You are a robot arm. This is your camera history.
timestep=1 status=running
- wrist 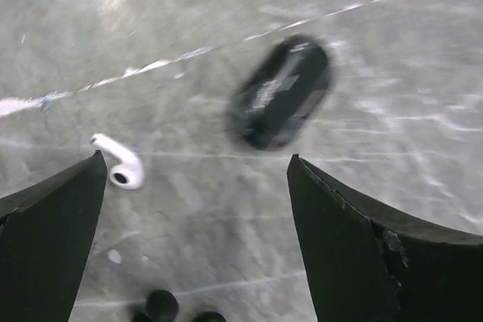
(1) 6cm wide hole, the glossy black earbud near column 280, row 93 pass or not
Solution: yes
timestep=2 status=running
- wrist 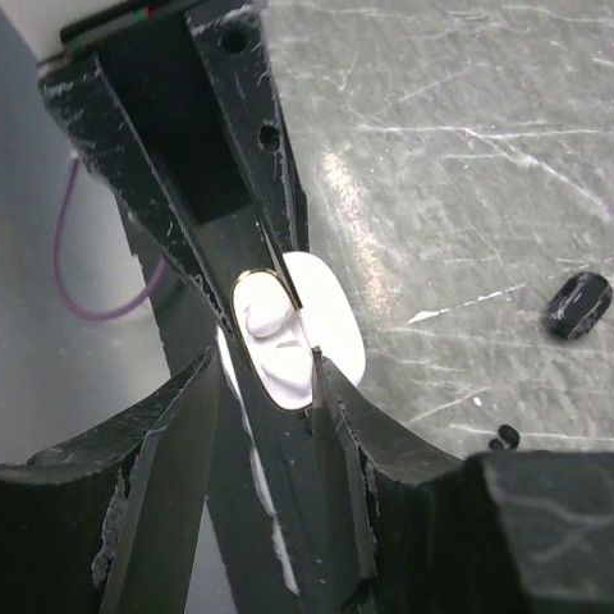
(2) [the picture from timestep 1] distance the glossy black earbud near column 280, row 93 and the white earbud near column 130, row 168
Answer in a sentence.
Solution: It's about 8.3cm.
